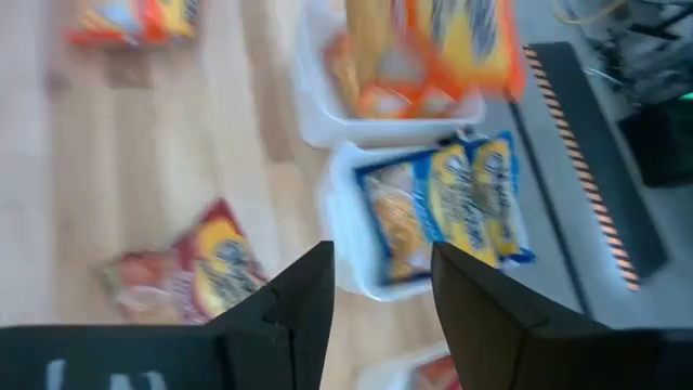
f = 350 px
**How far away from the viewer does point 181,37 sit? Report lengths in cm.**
35.6 cm

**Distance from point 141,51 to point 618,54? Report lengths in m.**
3.107 m

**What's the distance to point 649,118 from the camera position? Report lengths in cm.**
208.3 cm

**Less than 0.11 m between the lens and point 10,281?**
no

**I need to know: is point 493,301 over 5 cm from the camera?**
yes

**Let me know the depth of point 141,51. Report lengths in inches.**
13.2 in

